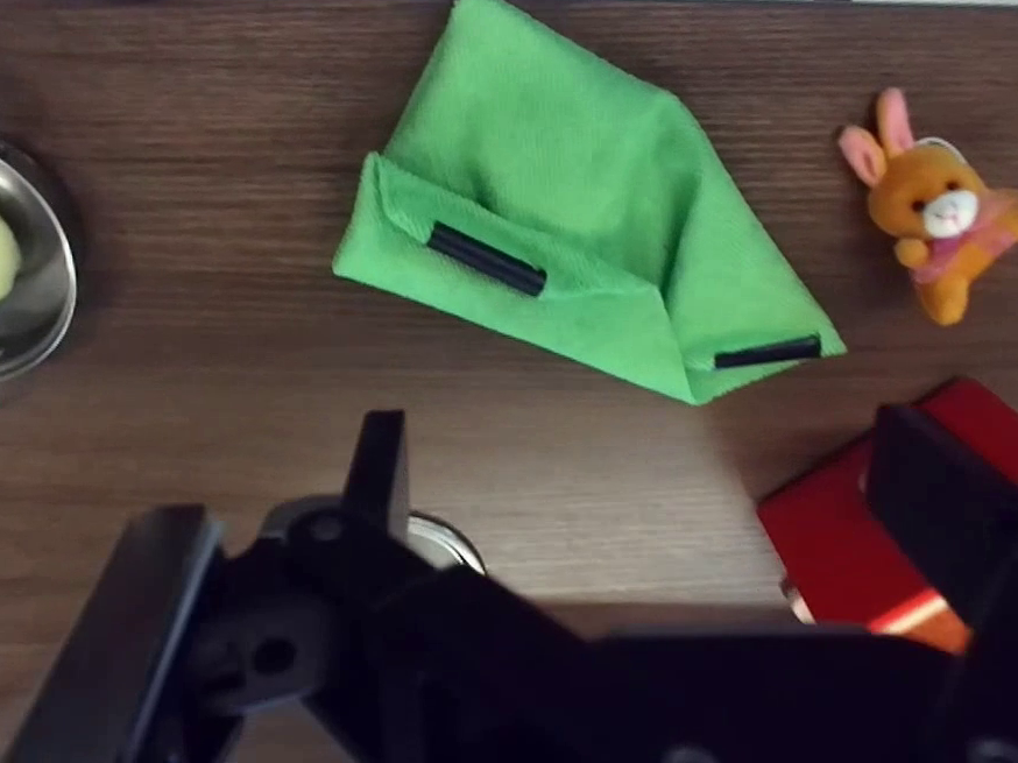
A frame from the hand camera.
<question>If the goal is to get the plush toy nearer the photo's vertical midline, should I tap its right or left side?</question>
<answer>Right.</answer>
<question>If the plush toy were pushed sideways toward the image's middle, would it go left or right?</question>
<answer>Left.</answer>
